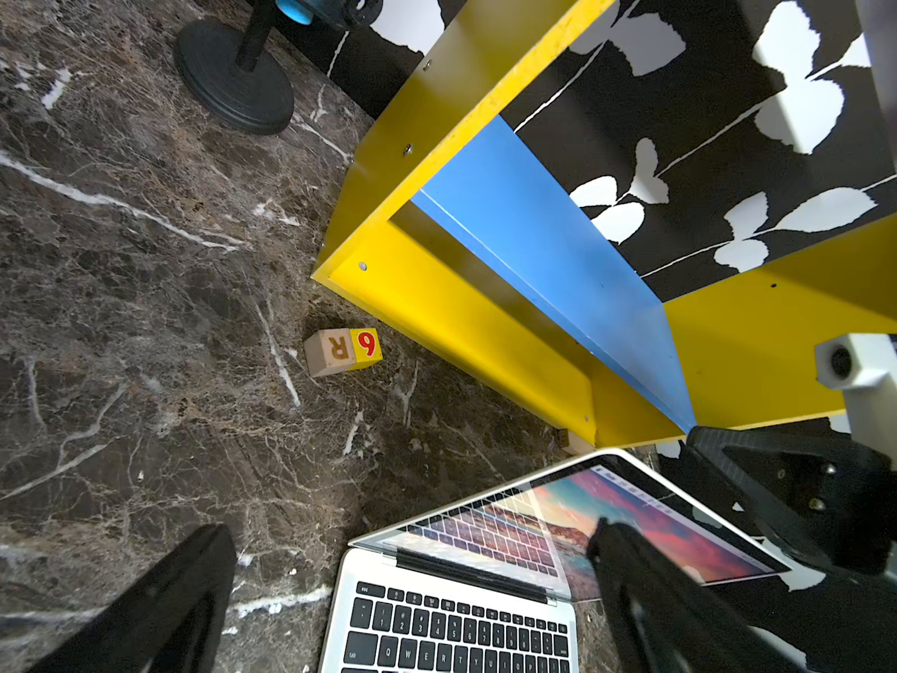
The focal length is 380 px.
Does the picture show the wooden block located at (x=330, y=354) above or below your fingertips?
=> Above.
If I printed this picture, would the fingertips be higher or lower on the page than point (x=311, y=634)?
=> Higher.
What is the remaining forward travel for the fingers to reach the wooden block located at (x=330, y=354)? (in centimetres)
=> 19.7 centimeters.
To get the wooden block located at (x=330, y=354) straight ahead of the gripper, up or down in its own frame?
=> Down.
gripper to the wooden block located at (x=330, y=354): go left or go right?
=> Left.
